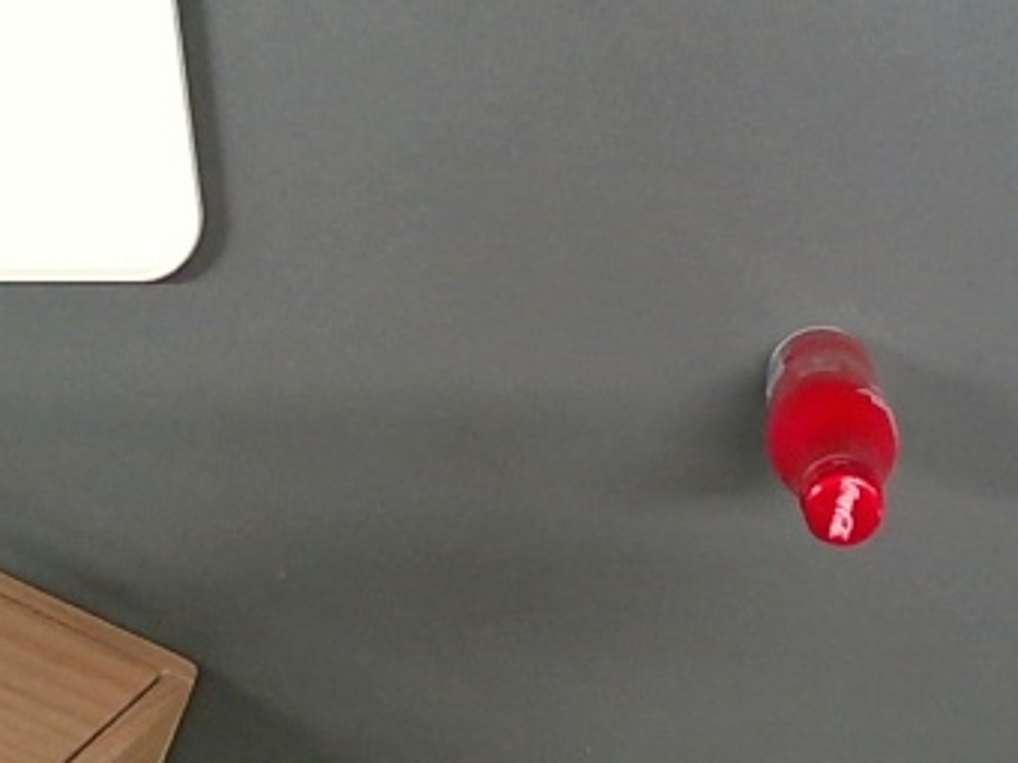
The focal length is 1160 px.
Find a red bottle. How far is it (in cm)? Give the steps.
Location: (830, 423)
Edge pixels: (767, 436), (896, 436)
Apparent span = 896 - 767 = 129 px
Physical span ≈ 5.0 cm
Distance from the camera = focal length · physical span / apparent span = 1160 · 5.0 / 129 = 45.0 cm
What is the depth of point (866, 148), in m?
0.541
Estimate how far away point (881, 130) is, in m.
0.538
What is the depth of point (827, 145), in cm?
54.1
